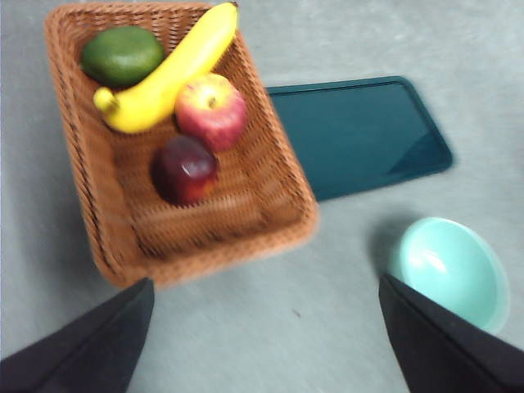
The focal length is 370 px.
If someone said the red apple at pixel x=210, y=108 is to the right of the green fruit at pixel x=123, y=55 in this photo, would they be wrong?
no
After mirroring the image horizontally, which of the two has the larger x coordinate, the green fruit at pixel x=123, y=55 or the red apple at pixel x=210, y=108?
the green fruit
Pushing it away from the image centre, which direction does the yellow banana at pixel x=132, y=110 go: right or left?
left
